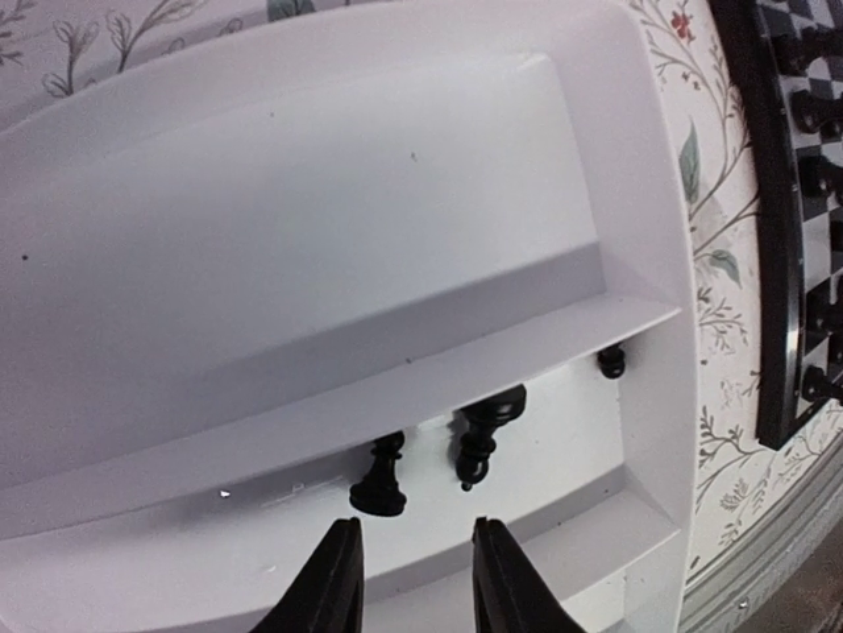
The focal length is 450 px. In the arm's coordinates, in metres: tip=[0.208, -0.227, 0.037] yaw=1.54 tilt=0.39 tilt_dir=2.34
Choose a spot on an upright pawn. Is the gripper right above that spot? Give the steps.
Upright pawn: pixel (380, 479)
Going straight down, the gripper lands at: (398, 493)
Error right in the picture ≈ -0.004 m
Error up in the picture ≈ 0.003 m
Picture right, in the arm's axes = (cos(yaw), sin(yaw)) = (cos(1.54), sin(1.54)) = (0.031, 1.000)
Picture up, in the arm's axes = (-sin(yaw), cos(yaw)) = (-1.000, 0.031)
Move = error right × picture right + error up × picture up = -0.004 × (0.031, 1.000) + 0.003 × (-1.000, 0.031) = (-0.003, -0.004) m
Goal = tip + move = (0.208, -0.227) + (-0.003, -0.004) = (0.205, -0.231) m
Distance to move = √((-0.003)² + (-0.004)²) = 0.005 m
Lined up (within 0.02 m)? 0.005 < 0.02, so yes
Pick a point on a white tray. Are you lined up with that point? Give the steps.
White tray: pixel (331, 238)
Going straight down, the gripper lands at: (398, 493)
Error right in the picture ≈ -0.013 m
Error up in the picture ≈ 0.066 m
Picture right, in the arm's axes = (cos(yaw), sin(yaw)) = (cos(1.54), sin(1.54)) = (0.031, 1.000)
Picture up, in the arm's axes = (-sin(yaw), cos(yaw)) = (-1.000, 0.031)
Move = error right × picture right + error up × picture up = -0.013 × (0.031, 1.000) + 0.066 × (-1.000, 0.031) = (-0.066, -0.011) m
Goal = tip + move = (0.208, -0.227) + (-0.066, -0.011) = (0.142, -0.238) m
Distance to move = √((-0.066)² + (-0.011)²) = 0.067 m
Lined up (within 0.02 m)? 0.067 ≥ 0.02, so no
